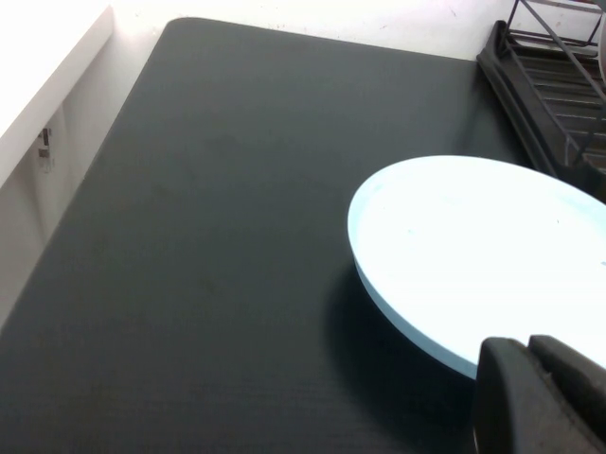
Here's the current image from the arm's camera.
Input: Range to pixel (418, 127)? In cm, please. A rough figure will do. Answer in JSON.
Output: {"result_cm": 50}
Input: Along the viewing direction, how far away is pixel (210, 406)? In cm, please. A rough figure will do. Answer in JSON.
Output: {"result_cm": 26}
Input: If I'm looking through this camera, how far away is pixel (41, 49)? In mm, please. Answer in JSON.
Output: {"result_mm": 521}
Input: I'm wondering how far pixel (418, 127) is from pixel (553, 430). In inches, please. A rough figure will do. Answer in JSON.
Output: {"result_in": 17}
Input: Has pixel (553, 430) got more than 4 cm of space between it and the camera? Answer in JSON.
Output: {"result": true}
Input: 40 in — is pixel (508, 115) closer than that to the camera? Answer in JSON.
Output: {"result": true}
